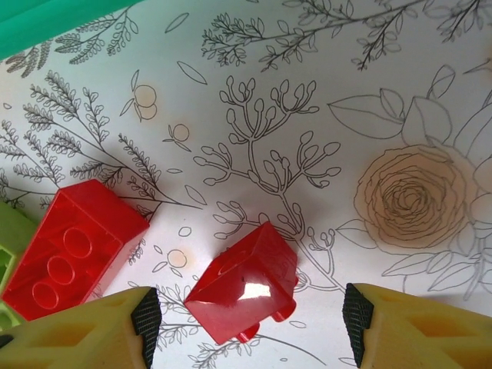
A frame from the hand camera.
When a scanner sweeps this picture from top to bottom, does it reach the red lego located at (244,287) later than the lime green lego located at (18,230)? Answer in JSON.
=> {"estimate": "yes"}
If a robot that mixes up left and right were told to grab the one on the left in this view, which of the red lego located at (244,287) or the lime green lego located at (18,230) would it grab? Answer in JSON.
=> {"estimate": "the red lego"}
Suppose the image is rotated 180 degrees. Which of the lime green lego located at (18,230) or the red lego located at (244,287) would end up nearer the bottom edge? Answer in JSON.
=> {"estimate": "the lime green lego"}
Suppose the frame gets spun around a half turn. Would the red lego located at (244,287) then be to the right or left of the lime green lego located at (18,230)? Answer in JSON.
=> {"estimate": "left"}
